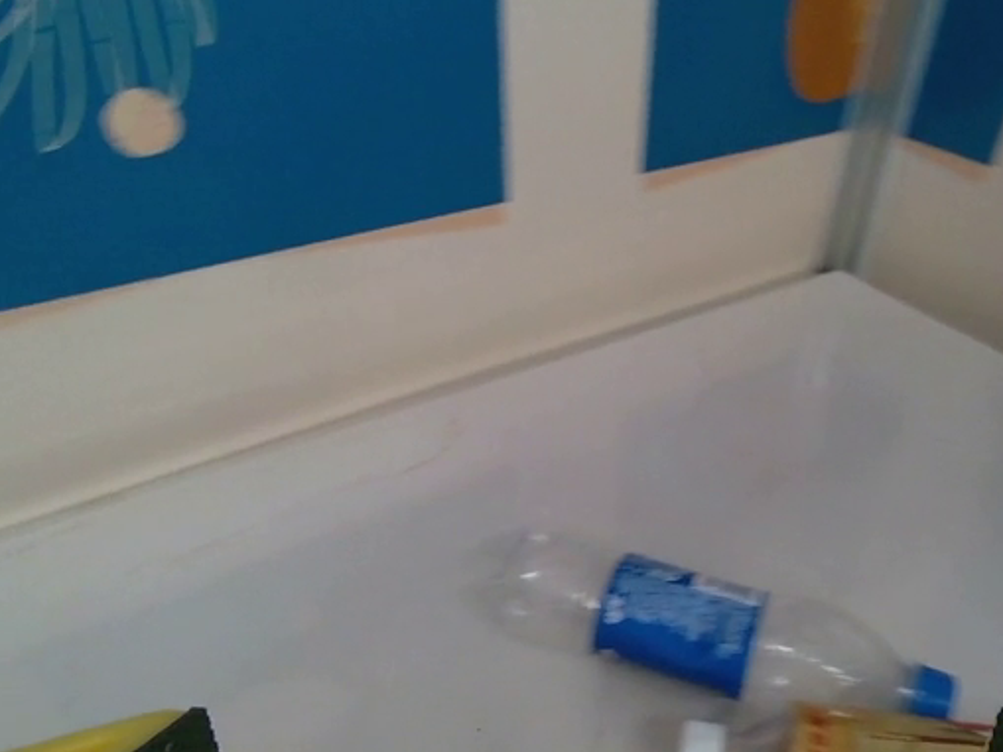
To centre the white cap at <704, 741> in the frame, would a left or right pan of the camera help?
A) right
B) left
A
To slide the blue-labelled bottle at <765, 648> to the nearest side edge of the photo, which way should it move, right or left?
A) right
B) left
A
